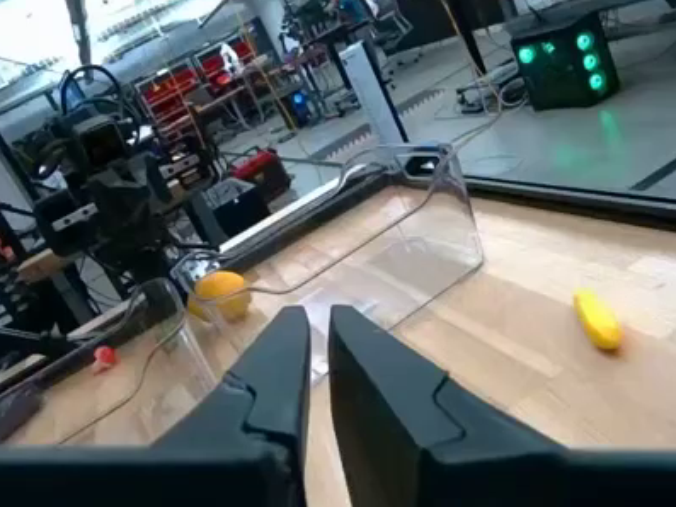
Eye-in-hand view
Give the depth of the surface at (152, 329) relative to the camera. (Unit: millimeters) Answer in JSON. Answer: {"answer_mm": 682}
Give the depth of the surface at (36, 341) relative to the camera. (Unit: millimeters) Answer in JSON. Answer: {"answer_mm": 699}
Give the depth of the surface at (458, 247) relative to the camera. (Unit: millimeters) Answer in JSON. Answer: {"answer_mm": 479}
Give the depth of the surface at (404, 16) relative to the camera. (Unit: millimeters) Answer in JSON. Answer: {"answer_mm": 3909}
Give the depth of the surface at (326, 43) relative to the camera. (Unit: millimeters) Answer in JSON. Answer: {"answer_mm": 4171}
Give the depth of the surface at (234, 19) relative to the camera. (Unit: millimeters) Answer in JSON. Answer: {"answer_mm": 4466}
